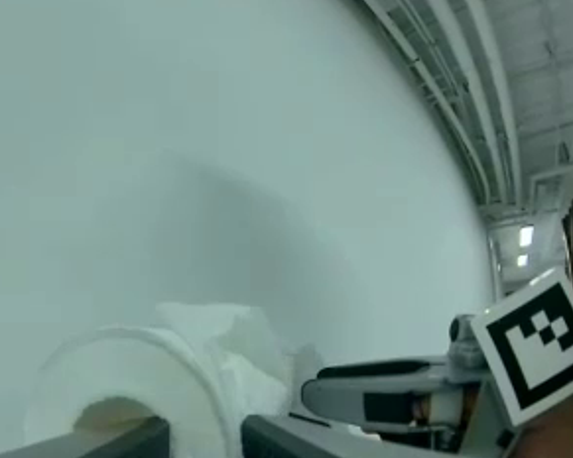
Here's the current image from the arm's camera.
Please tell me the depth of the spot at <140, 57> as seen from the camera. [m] That's 0.28 m.
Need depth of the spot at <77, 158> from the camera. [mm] Approximately 208 mm.
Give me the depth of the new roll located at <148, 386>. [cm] About 9 cm from the camera.
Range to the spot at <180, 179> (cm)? Depth: 29 cm.
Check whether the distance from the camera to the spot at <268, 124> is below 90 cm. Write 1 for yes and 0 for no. 1
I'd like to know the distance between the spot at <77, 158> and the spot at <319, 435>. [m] About 0.26 m, straight-line.
